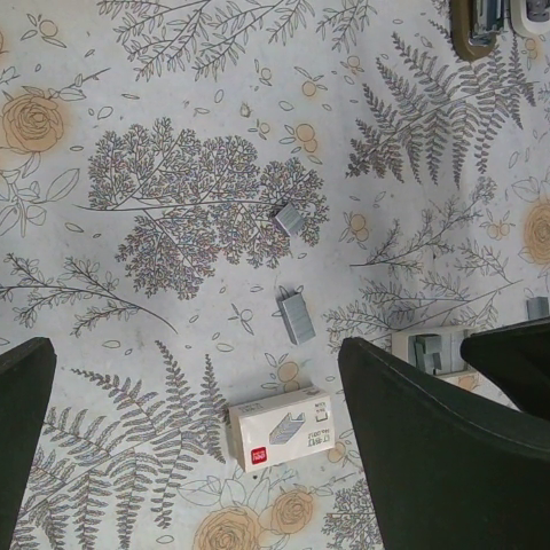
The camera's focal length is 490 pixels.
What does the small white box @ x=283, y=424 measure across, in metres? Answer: about 0.034 metres
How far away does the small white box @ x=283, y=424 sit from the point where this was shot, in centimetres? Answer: about 25.9 centimetres
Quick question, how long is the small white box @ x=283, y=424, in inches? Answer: about 2.2 inches
